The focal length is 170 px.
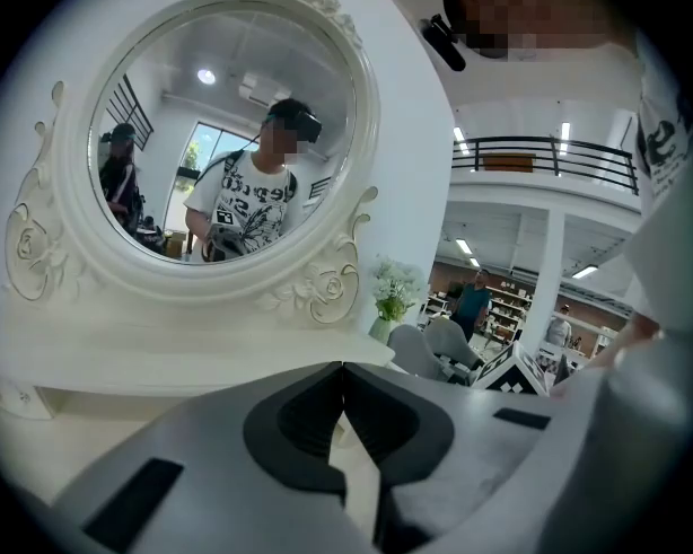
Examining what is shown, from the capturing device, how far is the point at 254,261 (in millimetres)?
228

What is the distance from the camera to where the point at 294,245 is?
0.258m

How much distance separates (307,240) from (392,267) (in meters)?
0.194

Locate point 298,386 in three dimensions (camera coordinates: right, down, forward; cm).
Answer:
(-2.3, 5.4, 7.4)

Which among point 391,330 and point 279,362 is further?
point 391,330

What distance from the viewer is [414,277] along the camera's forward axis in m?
0.358

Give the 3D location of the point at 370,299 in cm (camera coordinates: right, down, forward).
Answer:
(6.3, 5.9, 43.6)

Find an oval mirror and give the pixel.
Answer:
(225, 138)

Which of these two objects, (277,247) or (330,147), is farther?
(330,147)

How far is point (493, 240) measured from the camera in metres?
3.324

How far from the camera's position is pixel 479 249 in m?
3.802

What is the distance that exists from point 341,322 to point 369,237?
0.213 m

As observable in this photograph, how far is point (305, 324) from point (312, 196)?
9.44 inches

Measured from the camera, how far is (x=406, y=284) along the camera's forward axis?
0.352 m

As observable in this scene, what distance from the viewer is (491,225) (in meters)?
2.686

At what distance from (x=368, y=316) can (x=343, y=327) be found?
0.085 m

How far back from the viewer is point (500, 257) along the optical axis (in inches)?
132.16

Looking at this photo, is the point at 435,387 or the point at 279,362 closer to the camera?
the point at 435,387
